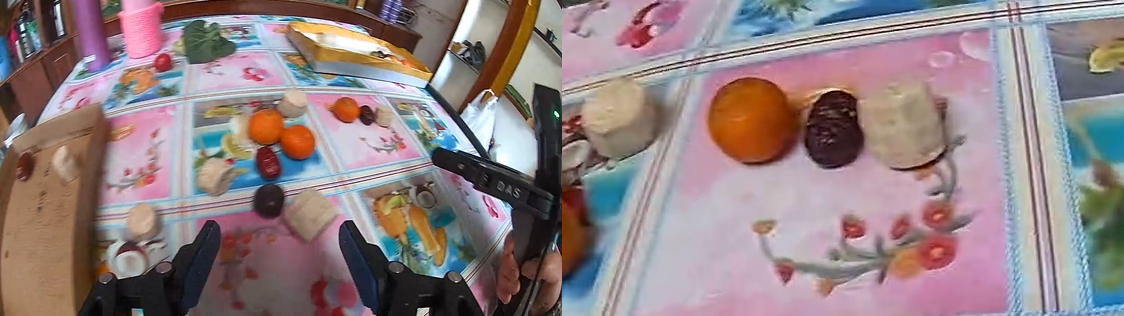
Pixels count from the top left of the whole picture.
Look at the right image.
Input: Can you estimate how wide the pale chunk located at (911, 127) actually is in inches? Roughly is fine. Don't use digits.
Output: One inch
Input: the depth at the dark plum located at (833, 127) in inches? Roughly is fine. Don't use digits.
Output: Eight inches
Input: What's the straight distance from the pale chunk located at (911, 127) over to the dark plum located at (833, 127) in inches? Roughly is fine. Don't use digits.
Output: One inch
